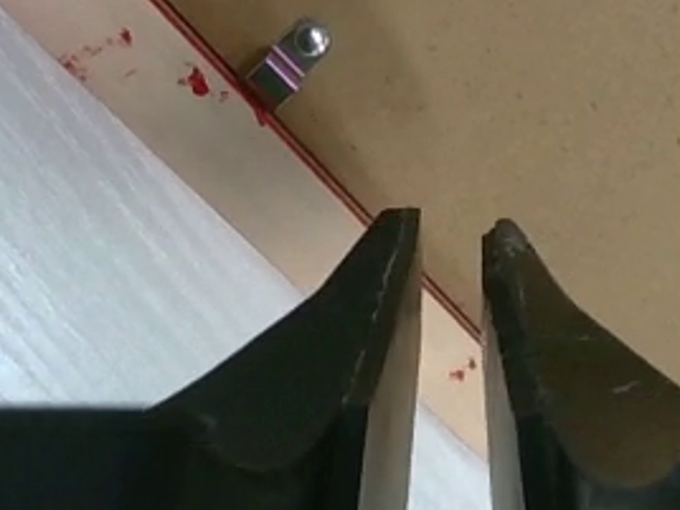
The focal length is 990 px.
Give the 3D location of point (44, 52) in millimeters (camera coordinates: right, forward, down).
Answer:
(-46, 155, -32)

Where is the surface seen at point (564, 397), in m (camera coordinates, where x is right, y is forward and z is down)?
(0.019, 0.083, 0.012)

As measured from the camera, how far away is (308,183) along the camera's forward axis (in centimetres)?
16.5

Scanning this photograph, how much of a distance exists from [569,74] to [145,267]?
8.2 cm

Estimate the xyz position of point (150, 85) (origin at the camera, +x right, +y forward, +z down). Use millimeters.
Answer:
(-28, 147, -25)

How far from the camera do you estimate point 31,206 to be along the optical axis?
0.549 feet

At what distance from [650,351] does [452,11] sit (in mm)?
92

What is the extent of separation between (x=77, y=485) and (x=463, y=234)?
0.501ft

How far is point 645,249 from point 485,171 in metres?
0.042

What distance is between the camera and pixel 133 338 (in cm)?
18.5

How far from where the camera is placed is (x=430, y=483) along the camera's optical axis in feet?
0.721

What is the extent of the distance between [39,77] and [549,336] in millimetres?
97

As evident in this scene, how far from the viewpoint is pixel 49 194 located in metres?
0.167

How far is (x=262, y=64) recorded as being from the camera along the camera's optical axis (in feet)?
0.511

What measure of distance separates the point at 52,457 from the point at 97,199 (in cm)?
13.8

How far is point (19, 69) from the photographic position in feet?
0.511

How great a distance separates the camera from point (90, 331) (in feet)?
0.598

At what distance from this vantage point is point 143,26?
0.142 m
